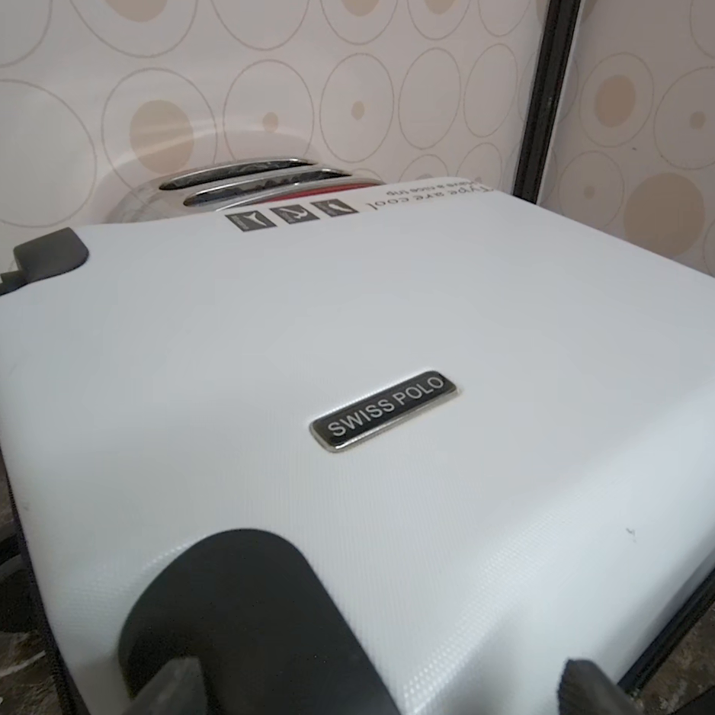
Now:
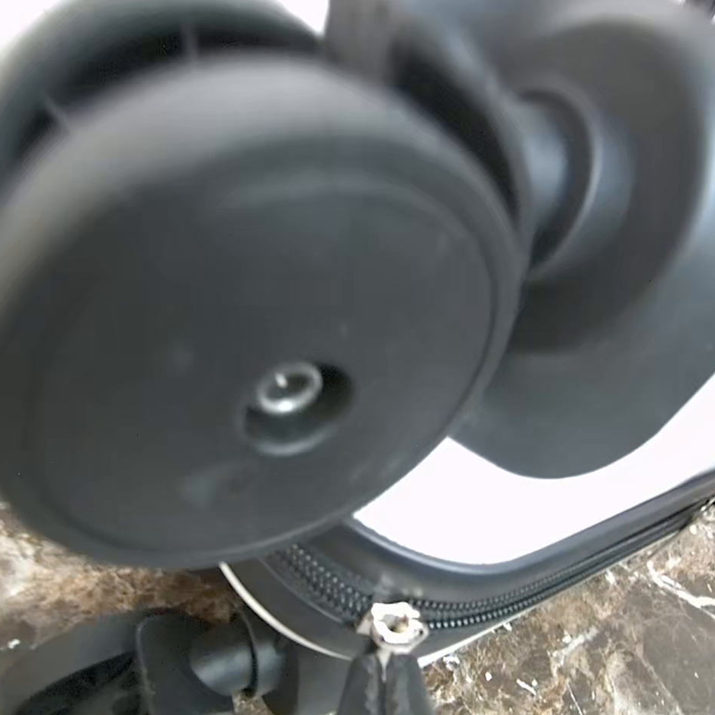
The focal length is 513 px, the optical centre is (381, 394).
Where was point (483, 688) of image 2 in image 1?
out of view
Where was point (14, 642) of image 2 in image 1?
out of view
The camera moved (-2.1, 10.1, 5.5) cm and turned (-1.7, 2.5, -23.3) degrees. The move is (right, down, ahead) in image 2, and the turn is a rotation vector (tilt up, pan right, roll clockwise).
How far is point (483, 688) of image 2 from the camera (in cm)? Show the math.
Match in image 1: out of view, so can't triangulate
Depth by eye: about 24.2 cm
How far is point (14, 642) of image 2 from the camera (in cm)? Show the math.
Match in image 1: out of view, so can't triangulate
Depth by eye: about 18.6 cm
